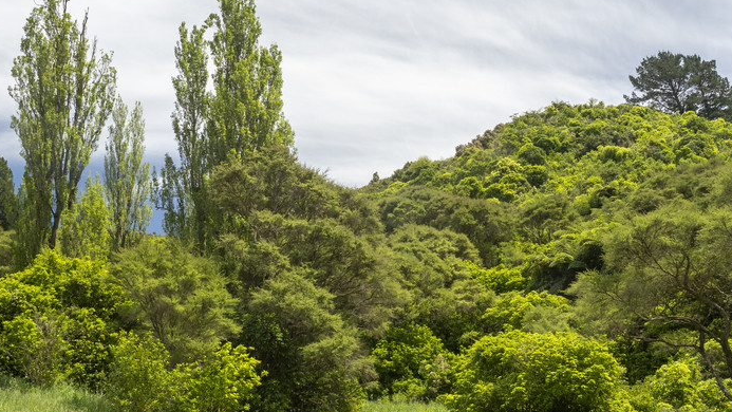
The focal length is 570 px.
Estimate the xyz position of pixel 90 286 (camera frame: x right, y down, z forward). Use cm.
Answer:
(-798, 235, 1622)

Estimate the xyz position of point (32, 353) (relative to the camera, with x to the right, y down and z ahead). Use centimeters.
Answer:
(-823, 363, 1368)

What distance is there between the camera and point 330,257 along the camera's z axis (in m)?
17.7

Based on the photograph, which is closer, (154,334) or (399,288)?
(154,334)

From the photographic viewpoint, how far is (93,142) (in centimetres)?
2053

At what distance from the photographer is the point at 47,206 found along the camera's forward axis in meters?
19.5

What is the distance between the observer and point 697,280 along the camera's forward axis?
10256 millimetres

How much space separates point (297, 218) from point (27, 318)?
7947 mm

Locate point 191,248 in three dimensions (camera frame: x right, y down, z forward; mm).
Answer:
(-5550, 1380, 18003)

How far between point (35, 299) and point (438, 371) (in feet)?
44.2

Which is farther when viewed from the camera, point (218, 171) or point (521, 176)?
point (521, 176)

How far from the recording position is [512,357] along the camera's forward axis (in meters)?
13.8

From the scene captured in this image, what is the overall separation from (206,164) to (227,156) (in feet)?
2.80

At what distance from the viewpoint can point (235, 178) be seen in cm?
1815

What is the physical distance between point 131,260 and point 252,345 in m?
4.04

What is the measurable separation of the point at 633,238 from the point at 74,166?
17.9m

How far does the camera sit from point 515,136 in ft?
217

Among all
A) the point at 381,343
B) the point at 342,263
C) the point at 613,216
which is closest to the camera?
the point at 342,263

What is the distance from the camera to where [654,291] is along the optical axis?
1017 centimetres

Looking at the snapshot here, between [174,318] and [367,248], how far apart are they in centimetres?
615

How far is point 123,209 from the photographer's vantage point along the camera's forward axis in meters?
24.5

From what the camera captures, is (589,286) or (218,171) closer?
(589,286)

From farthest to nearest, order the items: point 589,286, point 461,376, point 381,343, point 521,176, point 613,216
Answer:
point 521,176, point 613,216, point 381,343, point 461,376, point 589,286
